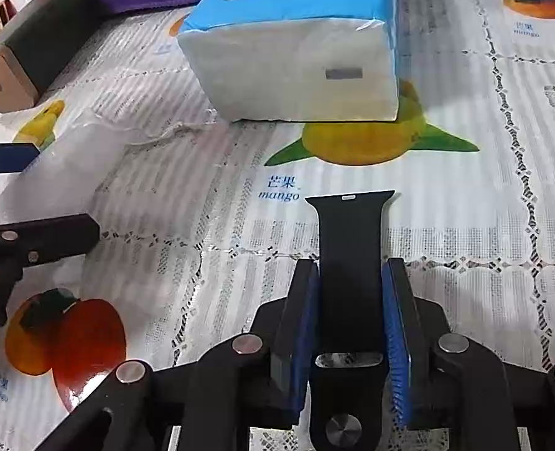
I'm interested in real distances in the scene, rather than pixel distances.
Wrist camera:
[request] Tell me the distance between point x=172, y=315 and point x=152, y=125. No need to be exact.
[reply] Around 11 cm.
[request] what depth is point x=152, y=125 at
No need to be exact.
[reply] Around 20 cm.
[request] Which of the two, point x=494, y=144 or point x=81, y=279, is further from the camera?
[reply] Point x=81, y=279.
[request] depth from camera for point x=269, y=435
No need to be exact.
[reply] Around 11 cm.
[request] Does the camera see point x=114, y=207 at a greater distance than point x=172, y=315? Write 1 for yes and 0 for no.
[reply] 1
